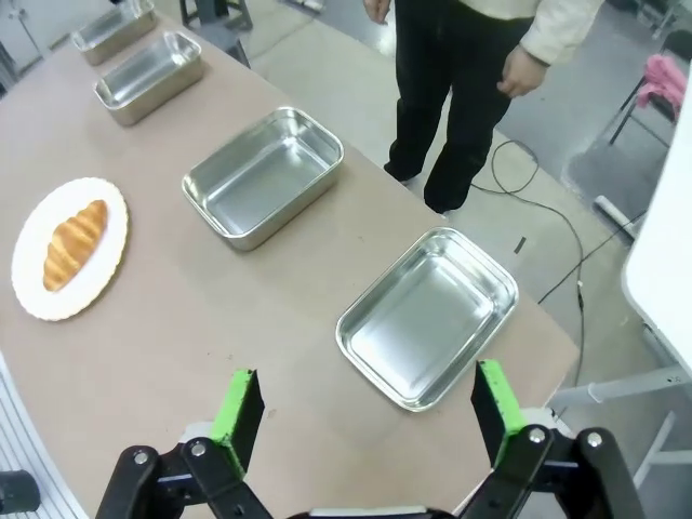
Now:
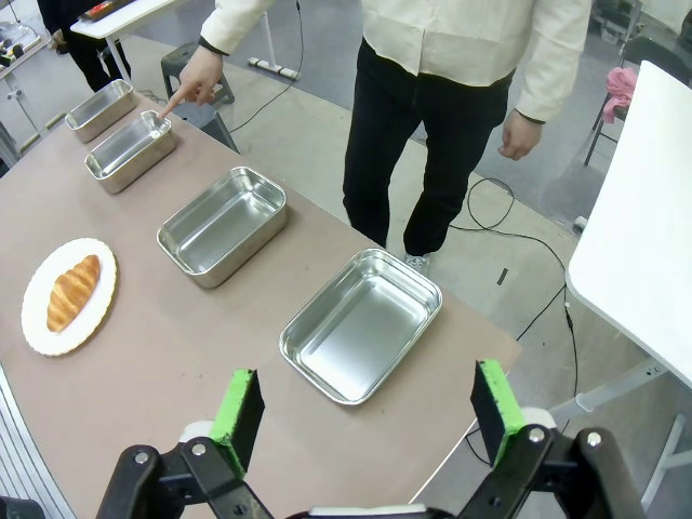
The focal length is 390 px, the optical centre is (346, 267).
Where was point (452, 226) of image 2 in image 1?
[474, 185]
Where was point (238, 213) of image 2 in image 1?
[278, 161]
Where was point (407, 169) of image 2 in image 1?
hidden
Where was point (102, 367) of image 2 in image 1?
[109, 337]
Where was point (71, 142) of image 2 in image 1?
[78, 64]
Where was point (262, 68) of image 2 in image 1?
out of view
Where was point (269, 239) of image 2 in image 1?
[318, 198]
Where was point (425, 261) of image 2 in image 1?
[445, 219]
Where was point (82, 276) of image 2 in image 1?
[86, 225]
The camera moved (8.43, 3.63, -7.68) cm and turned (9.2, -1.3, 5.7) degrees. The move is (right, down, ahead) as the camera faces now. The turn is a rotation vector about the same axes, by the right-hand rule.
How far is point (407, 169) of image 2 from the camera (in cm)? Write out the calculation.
In image 1: hidden, so can't triangulate
Depth by eye: about 190.6 cm
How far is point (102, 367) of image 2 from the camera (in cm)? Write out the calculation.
In image 1: (109, 337)
Lens distortion: too large to triangulate
Depth by eye: about 48.3 cm
